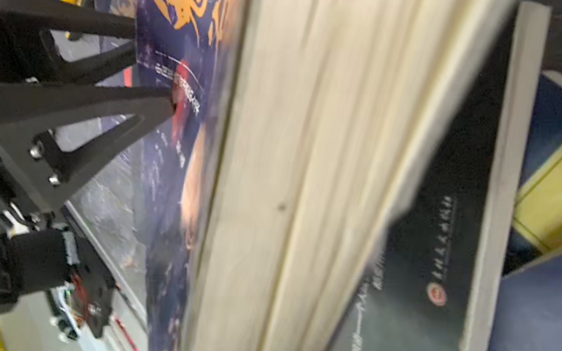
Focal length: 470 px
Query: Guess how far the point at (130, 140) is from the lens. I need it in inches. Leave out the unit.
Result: 8.6
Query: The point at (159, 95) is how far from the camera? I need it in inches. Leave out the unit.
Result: 8.2
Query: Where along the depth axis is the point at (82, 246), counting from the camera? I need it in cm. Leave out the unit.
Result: 49.7
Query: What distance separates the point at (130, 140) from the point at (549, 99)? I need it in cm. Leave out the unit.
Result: 16.5
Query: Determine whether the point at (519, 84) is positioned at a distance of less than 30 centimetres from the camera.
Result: yes
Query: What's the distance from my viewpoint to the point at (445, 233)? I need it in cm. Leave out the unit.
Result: 15.1
